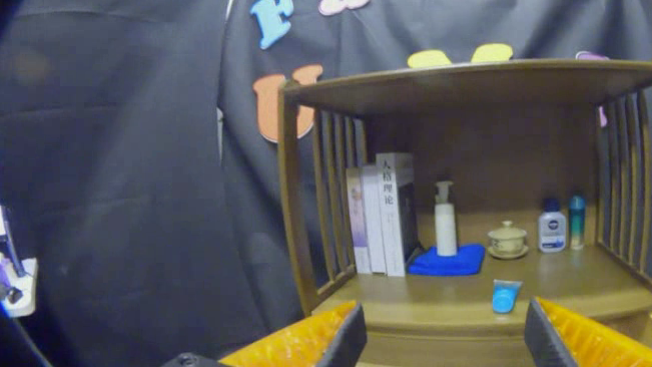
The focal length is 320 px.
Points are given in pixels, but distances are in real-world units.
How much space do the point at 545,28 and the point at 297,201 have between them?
1164 mm

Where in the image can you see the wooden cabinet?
[485,84]

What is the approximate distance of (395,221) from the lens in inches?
22.66

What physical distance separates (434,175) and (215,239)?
78.3 cm

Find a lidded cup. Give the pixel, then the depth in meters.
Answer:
[508,239], 0.565 meters

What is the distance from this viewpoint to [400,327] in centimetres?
42.1

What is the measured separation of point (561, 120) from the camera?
1.824 ft

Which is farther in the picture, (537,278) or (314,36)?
(314,36)

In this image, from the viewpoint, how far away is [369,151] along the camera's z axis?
746 mm

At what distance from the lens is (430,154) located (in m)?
0.69

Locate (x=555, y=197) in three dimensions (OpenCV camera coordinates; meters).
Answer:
(0.491, 0.037, 0.573)

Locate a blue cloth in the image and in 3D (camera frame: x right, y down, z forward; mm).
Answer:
[447, 262], at (229, 180, 585)

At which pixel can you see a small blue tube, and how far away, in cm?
(506,296), 39.1 cm

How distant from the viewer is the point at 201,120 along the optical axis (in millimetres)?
1017

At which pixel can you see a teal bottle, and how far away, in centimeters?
[577, 220], 52.9 centimeters

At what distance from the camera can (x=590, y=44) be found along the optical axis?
2.640ft

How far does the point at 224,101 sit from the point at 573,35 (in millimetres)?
1420

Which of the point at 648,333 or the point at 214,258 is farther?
the point at 214,258

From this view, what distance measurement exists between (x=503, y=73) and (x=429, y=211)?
43.6 centimetres

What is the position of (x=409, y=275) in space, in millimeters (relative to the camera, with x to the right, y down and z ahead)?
(152, 206, 593)

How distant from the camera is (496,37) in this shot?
3.235 ft

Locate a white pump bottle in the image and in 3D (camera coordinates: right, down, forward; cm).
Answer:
(445, 220), at (24.4, 8.9, 63.4)

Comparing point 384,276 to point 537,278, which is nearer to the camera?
point 537,278
